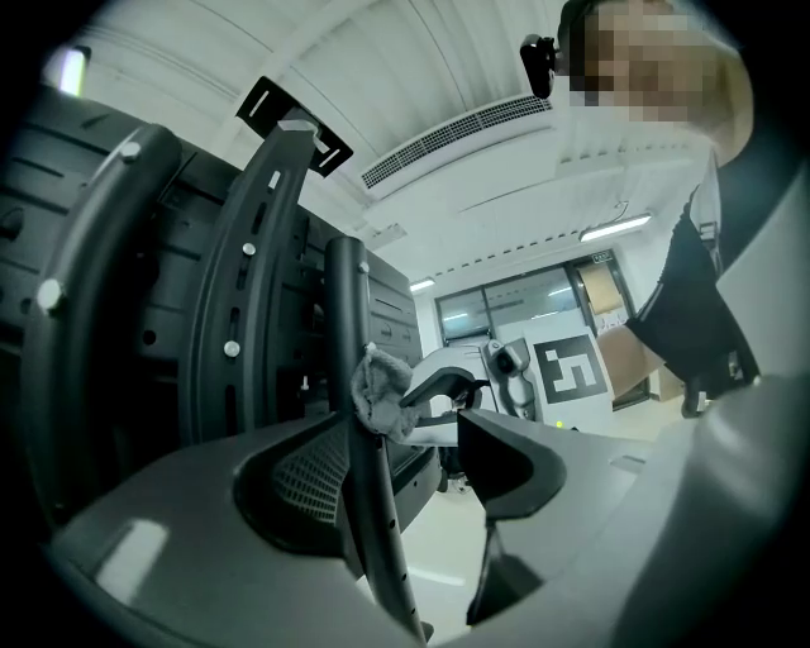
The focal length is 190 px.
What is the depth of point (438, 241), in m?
2.544
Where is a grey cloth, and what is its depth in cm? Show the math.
Location: (381, 381)
Edges: (368, 430), (404, 363)
Apparent span = √((404 − 368)² + (430 − 363)²) = 76 px
Physical span ≈ 5.8 cm
Depth = focal length × physical span ÷ apparent span = 190 × 5.8 ÷ 76 = 14.5 cm
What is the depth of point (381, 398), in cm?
14.0
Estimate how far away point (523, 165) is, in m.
1.079
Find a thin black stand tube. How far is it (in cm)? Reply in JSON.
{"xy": [370, 496], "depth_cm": 14.0}
